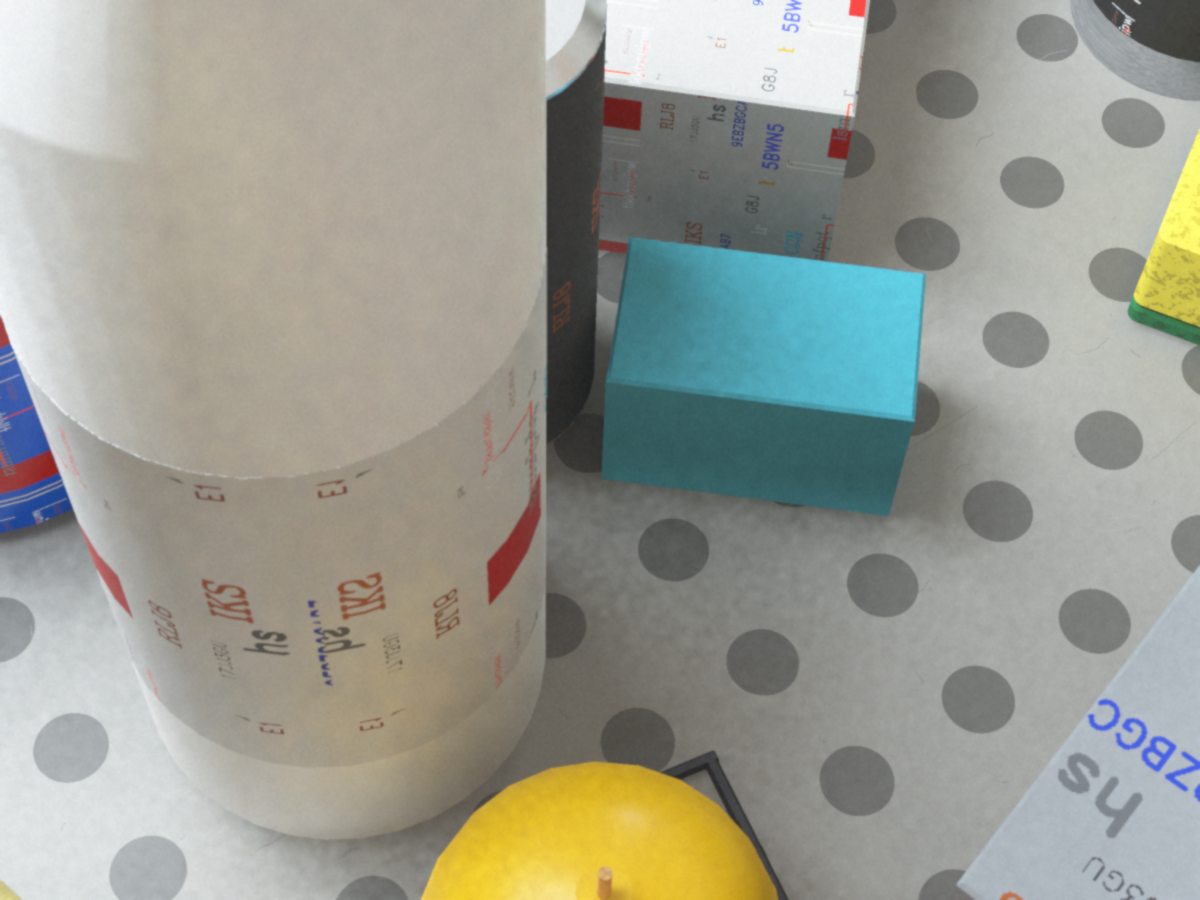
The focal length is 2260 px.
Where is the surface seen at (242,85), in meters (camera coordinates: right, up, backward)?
(-0.043, 0.043, -0.270)

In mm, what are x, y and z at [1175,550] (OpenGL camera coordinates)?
(131, -23, -514)

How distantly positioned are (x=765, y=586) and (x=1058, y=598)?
6.6 centimetres

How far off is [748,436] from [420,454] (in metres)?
0.156

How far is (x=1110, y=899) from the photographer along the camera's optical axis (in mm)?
372

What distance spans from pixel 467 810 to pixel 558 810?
68 mm

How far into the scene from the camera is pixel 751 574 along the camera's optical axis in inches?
20.03

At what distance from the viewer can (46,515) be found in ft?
1.652

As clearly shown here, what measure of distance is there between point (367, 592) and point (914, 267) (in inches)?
8.60

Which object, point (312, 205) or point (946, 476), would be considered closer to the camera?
point (312, 205)

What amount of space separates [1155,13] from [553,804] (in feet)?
0.877

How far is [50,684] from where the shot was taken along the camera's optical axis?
0.492 m

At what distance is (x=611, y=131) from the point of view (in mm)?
511

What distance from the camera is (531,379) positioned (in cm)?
37.4

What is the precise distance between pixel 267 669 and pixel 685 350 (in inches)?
5.10

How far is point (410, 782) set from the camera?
0.457 meters

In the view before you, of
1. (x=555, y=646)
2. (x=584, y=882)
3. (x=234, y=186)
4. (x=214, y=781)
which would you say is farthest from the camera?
(x=555, y=646)

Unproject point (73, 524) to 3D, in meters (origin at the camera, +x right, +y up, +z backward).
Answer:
(-0.119, -0.017, -0.511)

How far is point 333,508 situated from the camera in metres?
0.353

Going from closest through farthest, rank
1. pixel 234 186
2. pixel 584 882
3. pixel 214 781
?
pixel 234 186 < pixel 584 882 < pixel 214 781

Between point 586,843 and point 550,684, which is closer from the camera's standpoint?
point 586,843

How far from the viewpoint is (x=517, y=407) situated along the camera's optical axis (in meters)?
0.371

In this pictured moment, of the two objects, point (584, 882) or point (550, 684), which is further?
point (550, 684)
